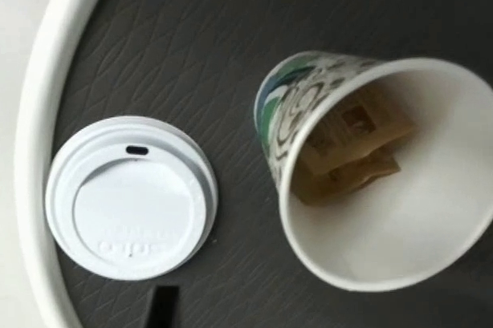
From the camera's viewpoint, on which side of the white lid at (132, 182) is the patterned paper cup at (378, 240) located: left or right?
right
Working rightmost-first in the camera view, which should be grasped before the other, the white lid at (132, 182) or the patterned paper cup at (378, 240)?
the patterned paper cup
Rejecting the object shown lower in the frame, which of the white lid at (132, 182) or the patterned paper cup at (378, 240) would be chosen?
the white lid
